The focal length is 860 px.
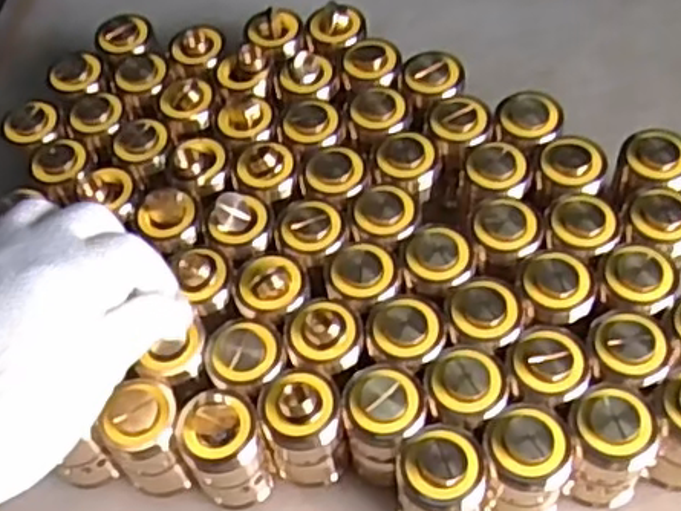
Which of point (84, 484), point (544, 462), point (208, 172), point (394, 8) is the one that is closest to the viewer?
point (544, 462)

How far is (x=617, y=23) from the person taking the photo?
0.593 meters

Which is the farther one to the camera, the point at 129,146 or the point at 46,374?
the point at 129,146

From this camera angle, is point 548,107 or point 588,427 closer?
point 588,427

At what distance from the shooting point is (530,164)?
0.475 meters

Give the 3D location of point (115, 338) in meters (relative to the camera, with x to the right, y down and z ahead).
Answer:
(-0.099, 0.037, 0.379)

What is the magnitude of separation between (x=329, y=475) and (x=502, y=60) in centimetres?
30.3

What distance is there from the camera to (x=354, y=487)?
1.443 ft

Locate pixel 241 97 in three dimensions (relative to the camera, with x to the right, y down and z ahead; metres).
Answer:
(-0.060, -0.096, 0.522)

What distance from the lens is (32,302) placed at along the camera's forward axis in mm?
342

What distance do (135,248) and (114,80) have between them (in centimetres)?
19.2

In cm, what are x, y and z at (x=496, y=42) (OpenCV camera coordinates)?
(10.6, -14.5, 58.9)

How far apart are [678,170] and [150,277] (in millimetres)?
279

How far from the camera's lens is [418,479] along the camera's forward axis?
1.242 feet

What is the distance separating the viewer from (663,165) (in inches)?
18.10

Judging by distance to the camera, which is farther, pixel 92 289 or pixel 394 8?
pixel 394 8

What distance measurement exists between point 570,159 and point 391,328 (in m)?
0.138

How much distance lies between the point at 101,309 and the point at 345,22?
10.13 inches

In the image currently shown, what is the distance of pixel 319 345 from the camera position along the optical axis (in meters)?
0.419

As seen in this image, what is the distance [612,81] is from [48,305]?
39.1 centimetres

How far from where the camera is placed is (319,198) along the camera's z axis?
0.477 meters

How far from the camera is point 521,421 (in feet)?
1.252

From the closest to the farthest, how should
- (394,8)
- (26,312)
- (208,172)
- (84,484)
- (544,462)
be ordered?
(26,312)
(544,462)
(84,484)
(208,172)
(394,8)
